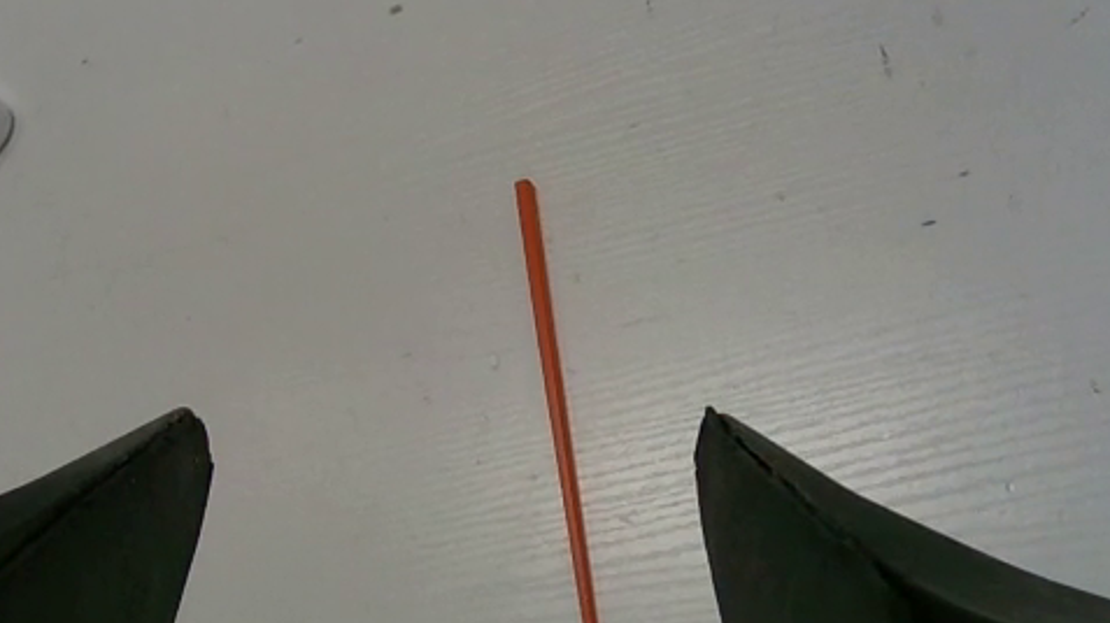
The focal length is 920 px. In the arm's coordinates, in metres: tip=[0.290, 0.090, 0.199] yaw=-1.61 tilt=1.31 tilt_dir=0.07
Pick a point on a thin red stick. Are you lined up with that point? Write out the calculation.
Thin red stick: at (527, 203)
Where the gripper would land if lowered vertically: (689, 582)
Gap right in the picture ~ -0.053 m
Gap up in the picture ~ 0.154 m
Picture right, in the arm's axes = (cos(yaw), sin(yaw)) = (cos(-1.61), sin(-1.61)) = (-0.039, -0.999)
Picture up, in the arm's axes = (-sin(yaw), cos(yaw)) = (0.999, -0.039)
Move = gap right * picture right + gap up * picture up = -0.053 * (-0.039, -0.999) + 0.154 * (0.999, -0.039) = (0.156, 0.047) m
Goal = tip + move = (0.290, 0.090) + (0.156, 0.047) = (0.446, 0.137) m
Length of the move = sqrt(0.156**2 + 0.047**2) = 0.163 m
Lined up (within 0.02 m)? 0.163 >= 0.02, so no
